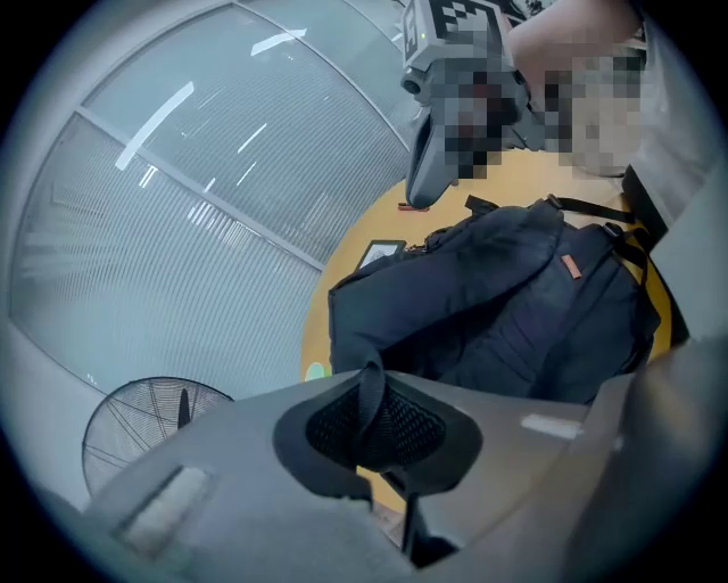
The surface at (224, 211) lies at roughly 20.9 inches from the camera.
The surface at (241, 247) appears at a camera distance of 23.8 inches.
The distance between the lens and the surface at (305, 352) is 22.3 inches.
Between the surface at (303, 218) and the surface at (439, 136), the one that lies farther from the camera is the surface at (303, 218).
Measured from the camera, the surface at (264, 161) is 22.6 inches away.
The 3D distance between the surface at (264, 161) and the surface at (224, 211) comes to 10.8 inches.
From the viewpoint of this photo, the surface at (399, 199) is 23.8 inches away.
